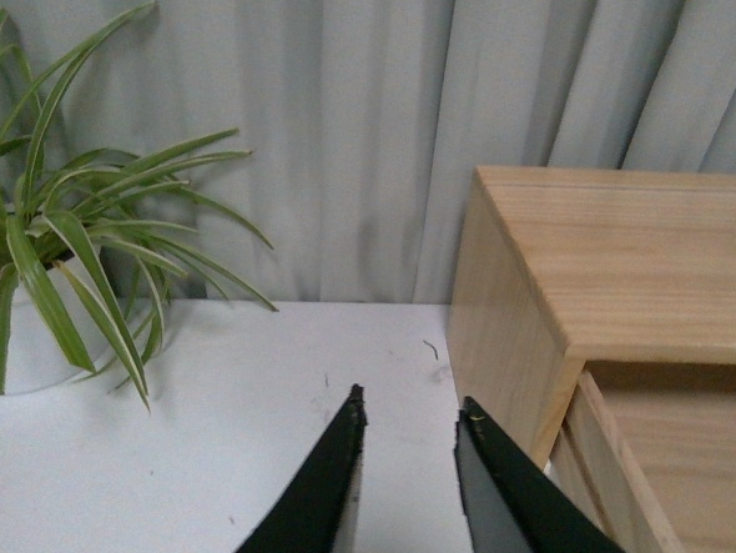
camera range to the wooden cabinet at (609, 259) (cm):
32.3
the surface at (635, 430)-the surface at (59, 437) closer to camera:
surface at (635, 430)
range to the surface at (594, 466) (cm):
24.3
